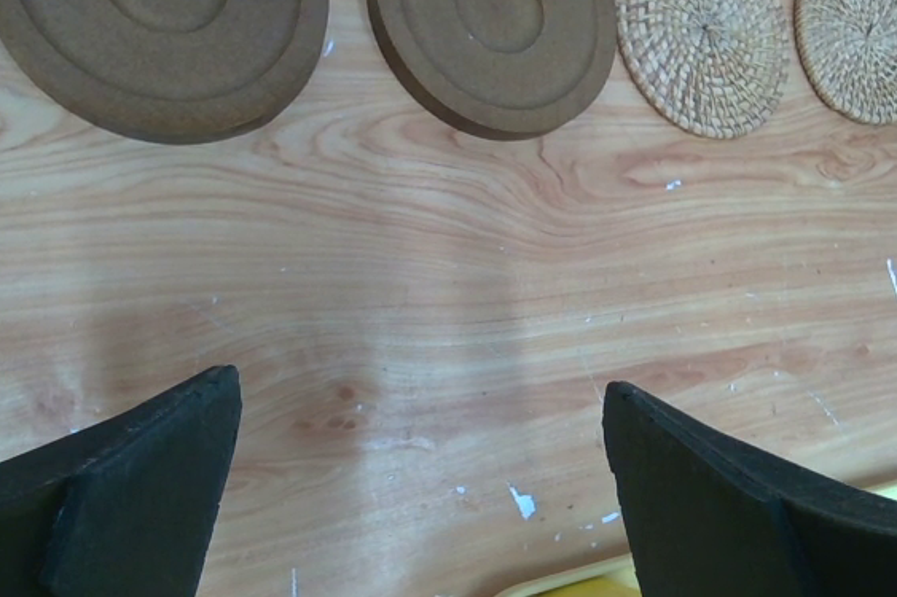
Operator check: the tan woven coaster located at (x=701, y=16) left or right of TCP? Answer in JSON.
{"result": "right"}
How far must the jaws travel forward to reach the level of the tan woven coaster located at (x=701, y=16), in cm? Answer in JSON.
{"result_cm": 21.9}
